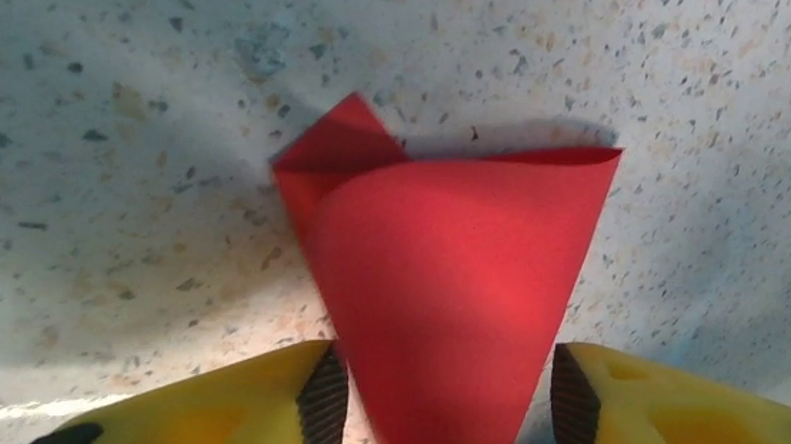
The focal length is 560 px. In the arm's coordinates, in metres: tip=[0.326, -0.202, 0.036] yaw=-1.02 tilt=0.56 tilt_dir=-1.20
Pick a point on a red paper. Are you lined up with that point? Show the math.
Red paper: at (446, 263)
Going straight down, the gripper lands at: (395, 294)
Offset right in the image ≈ 0.011 m
Offset up in the image ≈ 0.004 m
Image right, in the arm's axes = (cos(yaw), sin(yaw)) = (cos(-1.02), sin(-1.02)) = (0.523, -0.852)
Image up, in the arm's axes = (-sin(yaw), cos(yaw)) = (0.852, 0.523)
Move = offset right × image right + offset up × image up = 0.011 × (0.523, -0.852) + 0.004 × (0.852, 0.523) = (0.009, -0.007) m
New position = tip + move = (0.326, -0.202) + (0.009, -0.007) = (0.335, -0.209) m
Length of the move = √(0.009² + (-0.007)²) = 0.011 m
Lined up (within 0.02 m)? 0.011 < 0.02, so yes
